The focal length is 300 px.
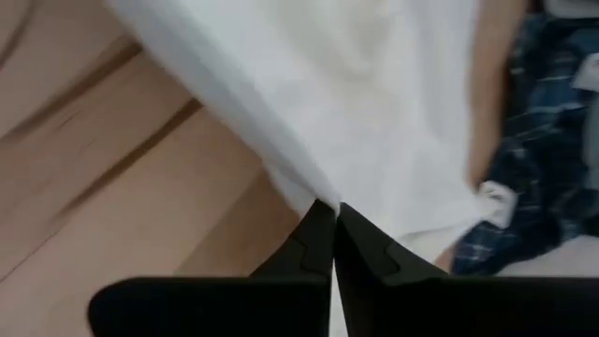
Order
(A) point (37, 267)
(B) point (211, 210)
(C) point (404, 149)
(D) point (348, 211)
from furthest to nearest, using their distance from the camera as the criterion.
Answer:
(C) point (404, 149) > (B) point (211, 210) > (A) point (37, 267) > (D) point (348, 211)

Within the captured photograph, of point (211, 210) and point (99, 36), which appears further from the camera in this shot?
point (211, 210)

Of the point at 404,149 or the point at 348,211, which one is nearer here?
the point at 348,211

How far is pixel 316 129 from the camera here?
0.541ft

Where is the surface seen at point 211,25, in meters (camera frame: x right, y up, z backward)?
(-0.036, 0.060, -0.126)

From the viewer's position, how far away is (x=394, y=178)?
20.3cm

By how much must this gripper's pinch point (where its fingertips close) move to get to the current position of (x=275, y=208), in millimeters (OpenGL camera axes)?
(-23, -3, -62)

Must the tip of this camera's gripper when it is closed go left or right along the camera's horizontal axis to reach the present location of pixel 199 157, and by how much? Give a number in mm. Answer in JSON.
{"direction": "left", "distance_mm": 56}

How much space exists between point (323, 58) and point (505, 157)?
9.56 inches

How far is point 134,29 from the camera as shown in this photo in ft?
0.374

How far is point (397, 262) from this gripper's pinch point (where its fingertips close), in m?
0.048

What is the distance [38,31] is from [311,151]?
0.392 ft

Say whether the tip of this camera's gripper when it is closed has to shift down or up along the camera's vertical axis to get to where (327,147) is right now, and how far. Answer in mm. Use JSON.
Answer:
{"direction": "up", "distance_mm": 31}

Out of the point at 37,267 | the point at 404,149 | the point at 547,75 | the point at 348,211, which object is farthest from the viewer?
the point at 547,75

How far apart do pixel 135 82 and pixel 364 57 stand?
0.399 feet

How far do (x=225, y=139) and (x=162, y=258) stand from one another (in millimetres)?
63

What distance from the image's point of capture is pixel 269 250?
0.175 meters

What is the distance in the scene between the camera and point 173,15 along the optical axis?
11.8 cm

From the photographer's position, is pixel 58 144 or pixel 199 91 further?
pixel 199 91

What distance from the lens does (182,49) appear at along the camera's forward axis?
12.2cm

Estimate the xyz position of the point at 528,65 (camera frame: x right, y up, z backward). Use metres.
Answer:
(0.206, 0.092, -0.270)

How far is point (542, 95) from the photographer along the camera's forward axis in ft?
0.857

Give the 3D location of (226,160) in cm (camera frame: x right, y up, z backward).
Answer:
(-3.5, 0.4, -14.8)

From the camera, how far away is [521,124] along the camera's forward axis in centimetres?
28.1

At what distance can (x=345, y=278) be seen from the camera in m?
0.080

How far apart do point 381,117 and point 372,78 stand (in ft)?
0.082

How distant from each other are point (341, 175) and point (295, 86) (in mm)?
58
